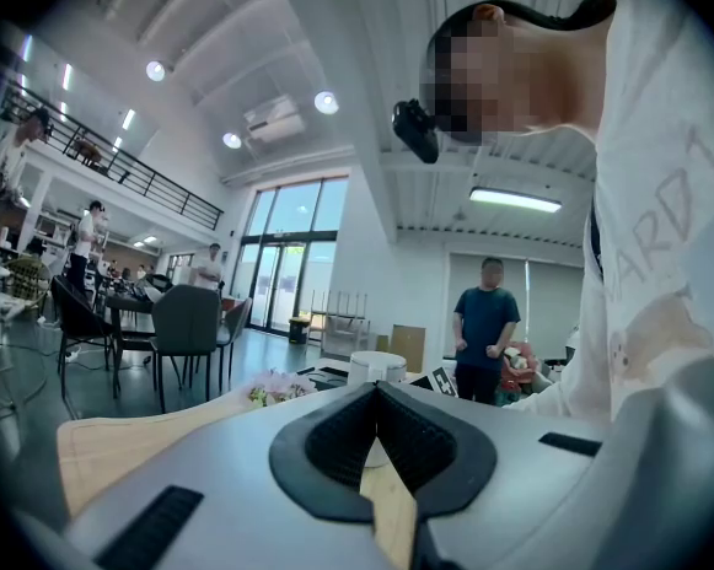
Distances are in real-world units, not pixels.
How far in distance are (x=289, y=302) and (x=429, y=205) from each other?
11.686 feet

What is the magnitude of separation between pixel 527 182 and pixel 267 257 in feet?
17.902

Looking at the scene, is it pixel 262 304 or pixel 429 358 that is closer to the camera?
pixel 429 358

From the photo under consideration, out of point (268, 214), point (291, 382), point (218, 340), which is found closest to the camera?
point (291, 382)

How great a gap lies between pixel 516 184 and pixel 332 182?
4.212 metres

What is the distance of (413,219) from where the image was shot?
10.844 feet

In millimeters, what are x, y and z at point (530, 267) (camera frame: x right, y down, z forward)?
(3651, -405, 3026)

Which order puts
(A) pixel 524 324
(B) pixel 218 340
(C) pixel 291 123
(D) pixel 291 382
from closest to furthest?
(D) pixel 291 382 < (B) pixel 218 340 < (A) pixel 524 324 < (C) pixel 291 123

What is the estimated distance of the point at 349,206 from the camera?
154.42 inches

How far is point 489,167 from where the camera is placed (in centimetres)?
156.8

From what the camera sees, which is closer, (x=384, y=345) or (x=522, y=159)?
(x=522, y=159)

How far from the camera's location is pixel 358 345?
3.088 metres

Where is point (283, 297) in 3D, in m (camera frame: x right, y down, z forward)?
(-1.770, 0.304, 4.320)

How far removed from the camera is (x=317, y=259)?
14.015 ft

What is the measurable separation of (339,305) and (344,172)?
11.367 ft

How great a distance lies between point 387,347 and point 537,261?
3.642m

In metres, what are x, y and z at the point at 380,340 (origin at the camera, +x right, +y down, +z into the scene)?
(0.413, 1.003, 3.218)

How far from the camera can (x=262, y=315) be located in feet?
14.503

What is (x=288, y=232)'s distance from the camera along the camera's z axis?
462.1 centimetres

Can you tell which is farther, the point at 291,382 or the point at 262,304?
the point at 262,304

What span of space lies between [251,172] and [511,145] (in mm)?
6310

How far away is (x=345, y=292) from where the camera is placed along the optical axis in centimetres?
361.6

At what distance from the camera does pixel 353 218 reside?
3857 millimetres
